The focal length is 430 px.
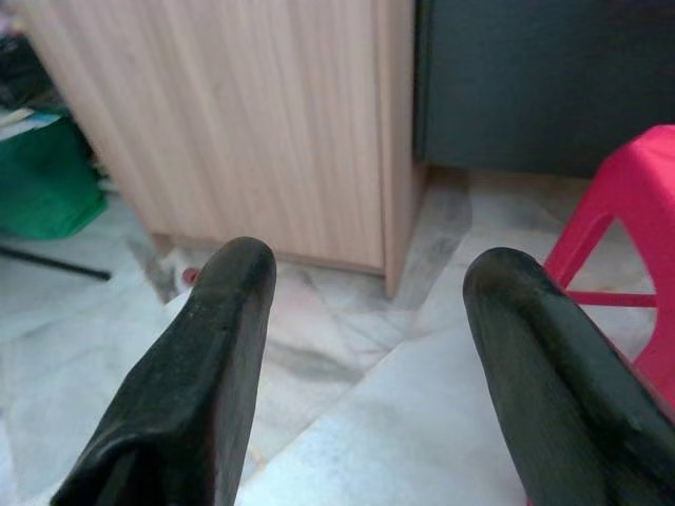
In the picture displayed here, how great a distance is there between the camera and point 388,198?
693mm

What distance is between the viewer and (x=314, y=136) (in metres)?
0.65

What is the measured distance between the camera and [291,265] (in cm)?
96.3

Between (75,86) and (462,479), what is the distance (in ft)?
2.92

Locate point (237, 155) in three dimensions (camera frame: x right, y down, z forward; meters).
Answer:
(-0.174, -0.164, 0.725)

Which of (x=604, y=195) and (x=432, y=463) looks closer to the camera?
(x=604, y=195)

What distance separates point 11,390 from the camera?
0.81 meters

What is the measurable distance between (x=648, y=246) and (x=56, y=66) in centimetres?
87.0

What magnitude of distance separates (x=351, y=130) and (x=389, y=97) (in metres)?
0.07

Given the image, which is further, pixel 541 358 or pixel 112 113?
pixel 112 113

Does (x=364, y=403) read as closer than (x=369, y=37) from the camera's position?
No

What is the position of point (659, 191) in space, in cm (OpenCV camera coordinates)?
(28.0, -5.4, 37.3)

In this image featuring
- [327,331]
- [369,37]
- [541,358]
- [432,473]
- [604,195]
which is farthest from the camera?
[327,331]

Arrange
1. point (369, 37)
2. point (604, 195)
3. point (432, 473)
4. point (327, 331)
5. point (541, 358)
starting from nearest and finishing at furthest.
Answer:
point (541, 358)
point (604, 195)
point (369, 37)
point (432, 473)
point (327, 331)

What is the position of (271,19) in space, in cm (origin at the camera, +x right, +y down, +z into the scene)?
(-8.8, -29.6, 54.2)

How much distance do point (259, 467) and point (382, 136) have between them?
0.53 m

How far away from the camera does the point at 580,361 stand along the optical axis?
0.205 ft

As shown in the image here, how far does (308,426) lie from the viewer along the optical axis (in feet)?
2.29

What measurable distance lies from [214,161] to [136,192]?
0.780 feet

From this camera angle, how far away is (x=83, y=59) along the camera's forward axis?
68.1 cm

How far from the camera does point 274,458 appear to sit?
66.7 centimetres

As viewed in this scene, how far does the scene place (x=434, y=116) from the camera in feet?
2.44

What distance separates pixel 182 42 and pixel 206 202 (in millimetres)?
309
